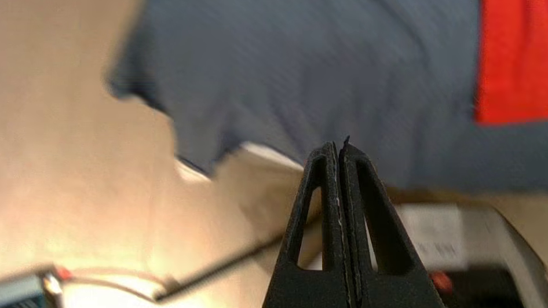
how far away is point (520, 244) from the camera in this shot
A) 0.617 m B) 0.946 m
A
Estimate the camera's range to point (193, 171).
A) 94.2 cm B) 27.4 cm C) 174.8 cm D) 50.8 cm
D
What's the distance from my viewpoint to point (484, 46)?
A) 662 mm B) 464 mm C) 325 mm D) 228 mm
C
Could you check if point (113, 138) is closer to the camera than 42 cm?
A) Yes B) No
B
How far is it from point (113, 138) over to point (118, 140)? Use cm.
1.1 cm
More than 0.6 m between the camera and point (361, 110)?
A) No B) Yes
A
